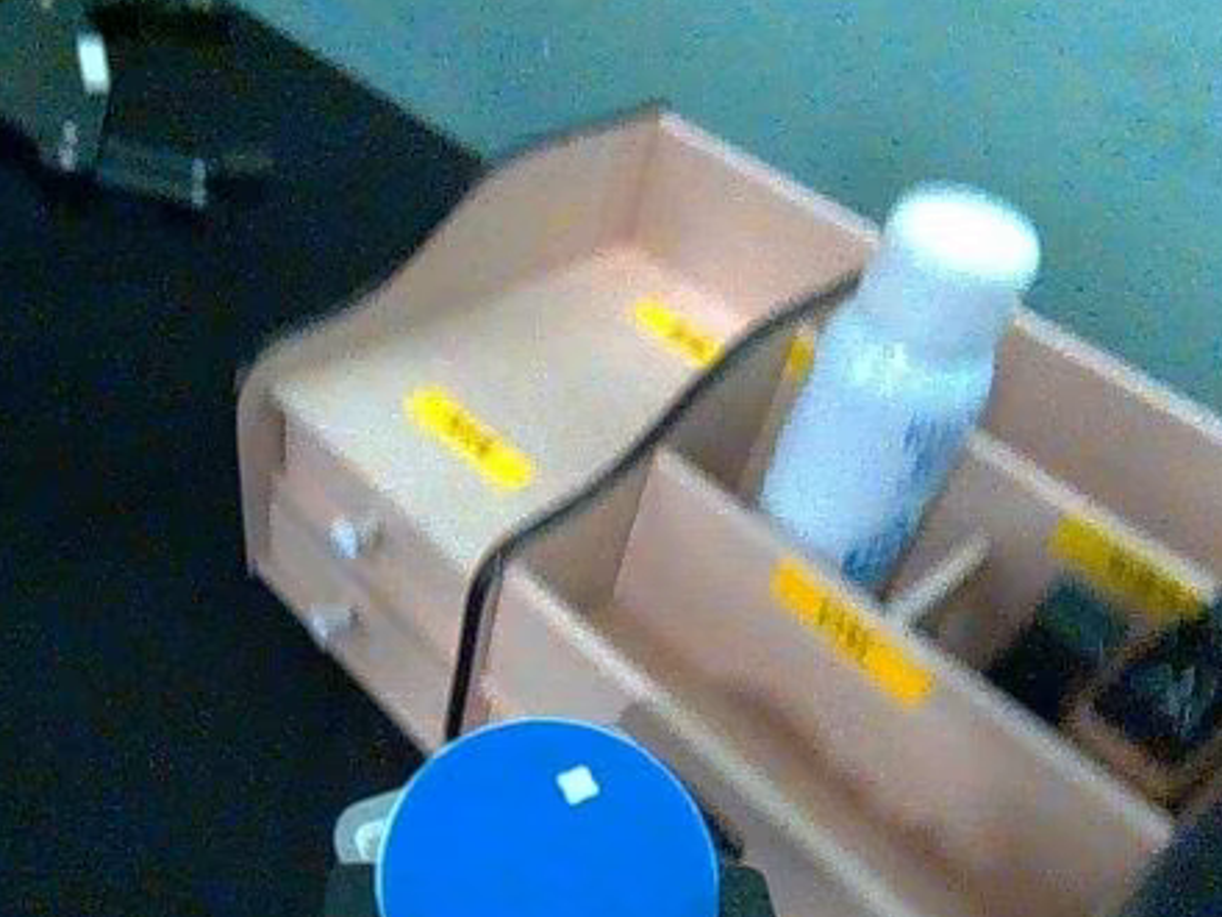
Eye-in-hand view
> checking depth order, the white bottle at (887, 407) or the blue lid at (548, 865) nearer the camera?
the blue lid
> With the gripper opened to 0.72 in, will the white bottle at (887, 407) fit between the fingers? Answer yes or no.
no
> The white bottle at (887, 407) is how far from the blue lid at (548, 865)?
0.165 m
